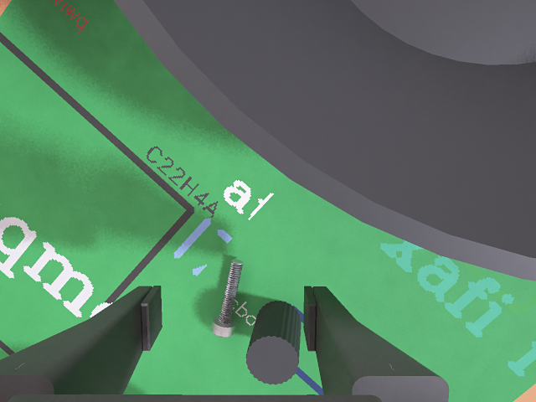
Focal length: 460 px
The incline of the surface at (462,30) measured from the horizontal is 0°.
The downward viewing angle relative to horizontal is 78°.
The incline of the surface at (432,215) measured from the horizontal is 65°.
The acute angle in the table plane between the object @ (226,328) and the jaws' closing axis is 78°.
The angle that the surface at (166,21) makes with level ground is 65°.
